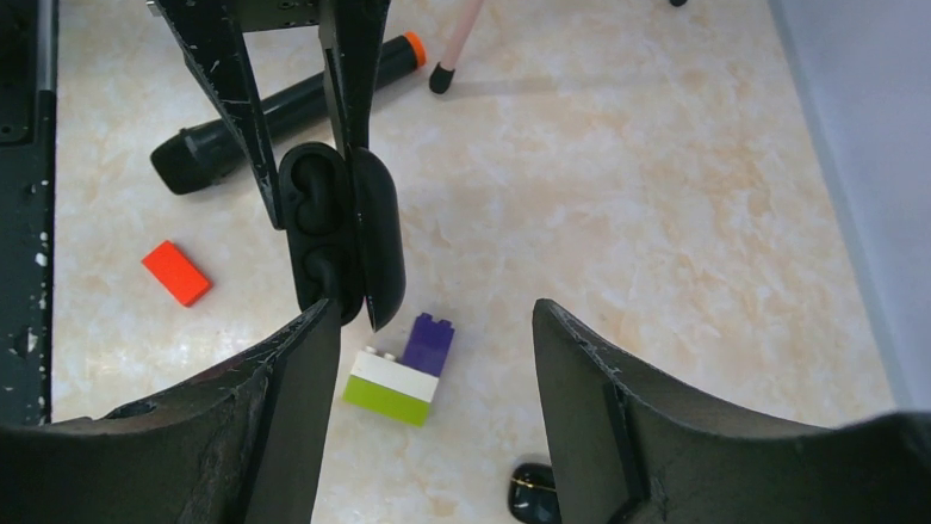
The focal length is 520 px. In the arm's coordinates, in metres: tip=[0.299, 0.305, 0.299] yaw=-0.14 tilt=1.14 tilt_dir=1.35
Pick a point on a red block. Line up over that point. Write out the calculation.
Red block: pixel (185, 282)
Going straight down, the gripper lands at: (386, 354)
Error right in the image ≈ -0.156 m
Error up in the image ≈ 0.054 m
Image right, in the arm's axes = (cos(yaw), sin(yaw)) = (cos(-0.14), sin(-0.14)) = (0.990, -0.140)
Image up, in the arm's axes = (-sin(yaw), cos(yaw)) = (0.140, 0.990)
Move = error right × image right + error up × image up = -0.156 × (0.990, -0.140) + 0.054 × (0.140, 0.990) = (-0.147, 0.075) m
Target = tip + move = (0.299, 0.305) + (-0.147, 0.075) = (0.152, 0.380) m
Length of the move = √((-0.147)² + 0.075²) = 0.165 m
Lined up before the move (within 0.02 m)? 0.165 ≥ 0.02, so no
